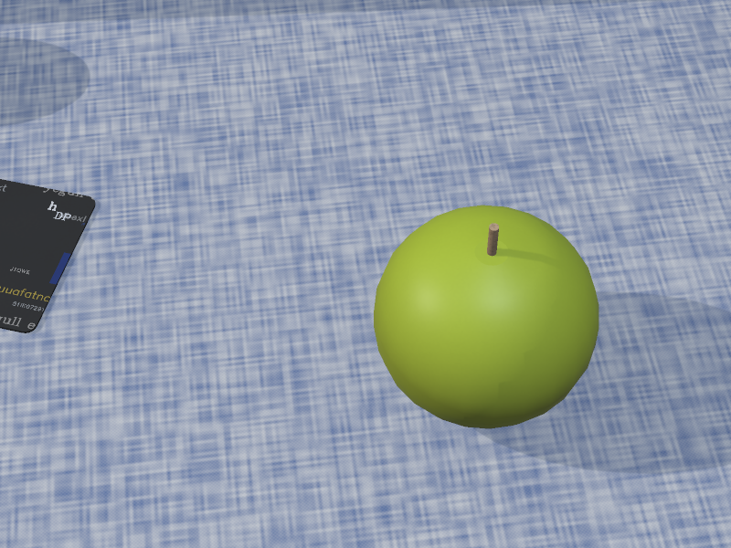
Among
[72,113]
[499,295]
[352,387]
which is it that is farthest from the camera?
[72,113]

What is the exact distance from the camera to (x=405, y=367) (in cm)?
37.9

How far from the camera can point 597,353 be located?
1.381ft

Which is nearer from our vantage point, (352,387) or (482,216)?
(482,216)

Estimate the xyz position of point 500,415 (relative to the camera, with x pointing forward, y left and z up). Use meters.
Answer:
(0.378, -0.035, -0.037)

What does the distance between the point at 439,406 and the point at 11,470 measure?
0.392 ft

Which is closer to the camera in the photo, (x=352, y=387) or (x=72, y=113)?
(x=352, y=387)

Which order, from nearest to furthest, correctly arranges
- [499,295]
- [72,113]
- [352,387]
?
[499,295] → [352,387] → [72,113]

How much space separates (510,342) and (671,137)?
13.9 cm

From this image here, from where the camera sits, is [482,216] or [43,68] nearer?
[482,216]

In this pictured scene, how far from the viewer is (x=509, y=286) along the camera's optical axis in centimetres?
36.7

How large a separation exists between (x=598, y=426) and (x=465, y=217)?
0.238ft

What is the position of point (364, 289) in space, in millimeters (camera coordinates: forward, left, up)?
(436, 0, -5)

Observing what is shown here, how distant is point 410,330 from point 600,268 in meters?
0.091

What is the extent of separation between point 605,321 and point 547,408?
53mm

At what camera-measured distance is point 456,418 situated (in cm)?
38.3

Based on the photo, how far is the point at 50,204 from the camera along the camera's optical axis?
45.6 centimetres

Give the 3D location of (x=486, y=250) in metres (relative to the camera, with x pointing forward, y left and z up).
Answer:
(0.373, -0.031, 0.006)

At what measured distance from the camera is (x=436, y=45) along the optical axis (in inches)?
19.70

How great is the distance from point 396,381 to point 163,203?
11.1cm

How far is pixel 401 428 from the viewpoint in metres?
0.406

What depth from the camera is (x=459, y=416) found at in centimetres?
38.0

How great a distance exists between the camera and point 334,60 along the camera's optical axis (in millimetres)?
496
